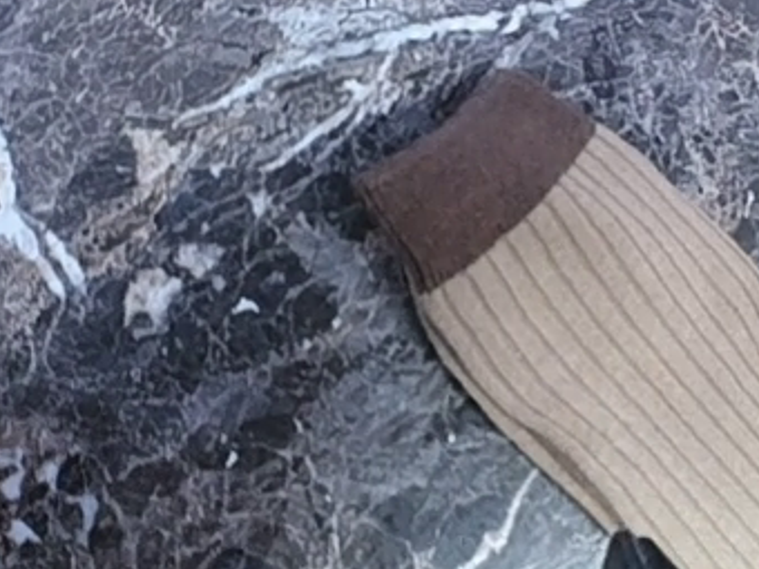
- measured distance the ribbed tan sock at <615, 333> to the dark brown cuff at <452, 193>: 5.4cm
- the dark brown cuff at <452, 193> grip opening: 2.9cm
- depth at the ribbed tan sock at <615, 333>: 18.1cm
